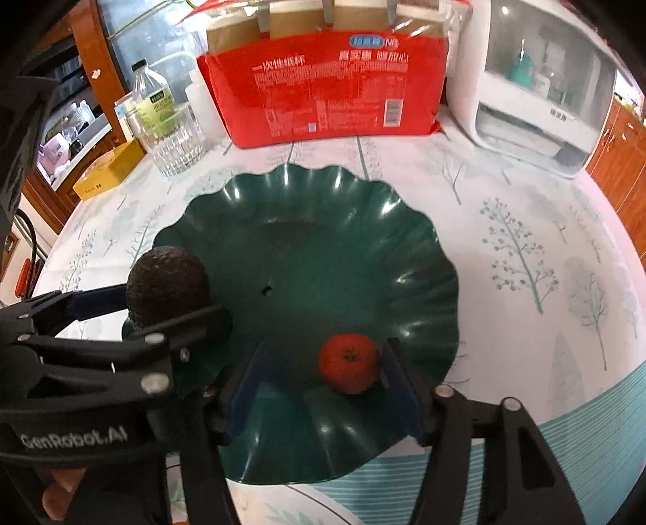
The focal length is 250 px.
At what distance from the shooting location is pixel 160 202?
25.9 cm

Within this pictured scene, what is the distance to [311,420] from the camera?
0.12 m

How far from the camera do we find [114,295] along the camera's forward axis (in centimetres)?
12.8

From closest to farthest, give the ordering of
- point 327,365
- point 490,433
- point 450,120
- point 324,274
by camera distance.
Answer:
point 490,433
point 327,365
point 324,274
point 450,120

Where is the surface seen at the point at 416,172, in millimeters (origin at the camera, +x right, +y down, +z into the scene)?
(99, -113, 235)

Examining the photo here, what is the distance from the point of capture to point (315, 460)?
10.2 centimetres

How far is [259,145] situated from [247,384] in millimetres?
300

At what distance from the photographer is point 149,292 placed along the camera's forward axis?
0.395 ft

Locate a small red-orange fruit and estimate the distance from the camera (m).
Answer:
(349, 363), 0.117 m

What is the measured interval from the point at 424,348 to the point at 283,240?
12.9 cm

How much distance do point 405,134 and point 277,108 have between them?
0.17 m

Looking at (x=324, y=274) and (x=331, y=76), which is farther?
(x=331, y=76)

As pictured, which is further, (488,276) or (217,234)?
(217,234)

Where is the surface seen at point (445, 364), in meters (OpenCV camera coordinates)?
(0.065, 0.047, 0.116)

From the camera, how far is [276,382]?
0.456ft

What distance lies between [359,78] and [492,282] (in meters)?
0.24

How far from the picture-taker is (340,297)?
16.3cm

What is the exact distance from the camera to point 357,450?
0.334 ft
